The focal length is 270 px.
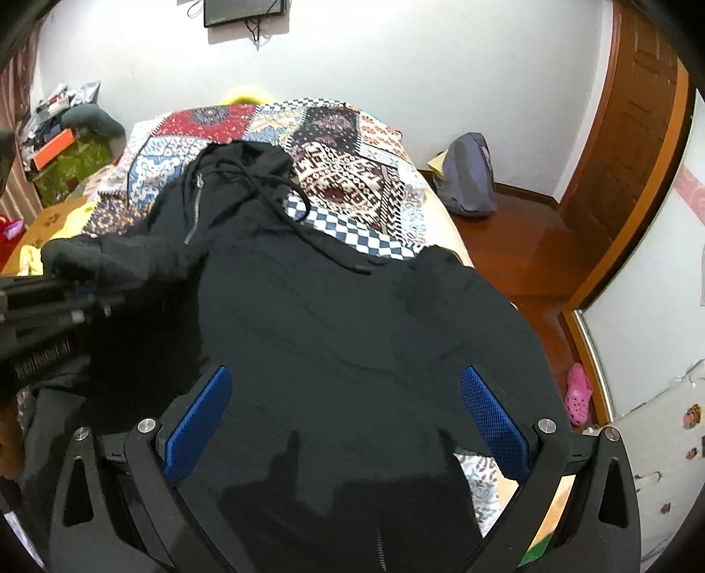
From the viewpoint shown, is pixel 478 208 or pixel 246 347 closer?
pixel 246 347

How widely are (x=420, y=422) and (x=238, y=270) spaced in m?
0.225

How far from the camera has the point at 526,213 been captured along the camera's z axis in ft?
4.543

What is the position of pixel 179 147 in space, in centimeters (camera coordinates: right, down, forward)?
(-37.6, -32.6, 47.1)

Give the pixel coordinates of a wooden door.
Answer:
(635, 132)

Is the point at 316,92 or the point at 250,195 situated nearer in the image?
the point at 250,195

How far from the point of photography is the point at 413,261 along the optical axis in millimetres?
293

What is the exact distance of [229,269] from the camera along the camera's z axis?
266mm

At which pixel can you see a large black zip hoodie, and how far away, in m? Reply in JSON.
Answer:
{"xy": [353, 309], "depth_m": 0.266}

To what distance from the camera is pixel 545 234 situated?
1.292 metres

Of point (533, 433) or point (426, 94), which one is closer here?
point (533, 433)

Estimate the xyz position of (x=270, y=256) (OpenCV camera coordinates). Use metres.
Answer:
(-0.081, -0.038, 0.289)

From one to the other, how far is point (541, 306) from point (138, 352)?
4.250 ft

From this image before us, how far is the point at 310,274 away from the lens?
0.948 feet

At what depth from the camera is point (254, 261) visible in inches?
11.02

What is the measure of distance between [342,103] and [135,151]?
0.543 meters

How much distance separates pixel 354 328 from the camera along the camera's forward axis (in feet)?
0.815

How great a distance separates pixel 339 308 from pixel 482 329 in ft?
0.486

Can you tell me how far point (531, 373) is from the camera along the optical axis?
0.242 metres

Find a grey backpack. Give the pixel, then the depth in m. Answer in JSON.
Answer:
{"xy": [467, 176], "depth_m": 1.177}

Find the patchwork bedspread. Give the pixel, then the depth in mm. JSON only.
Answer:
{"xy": [344, 150], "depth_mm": 485}
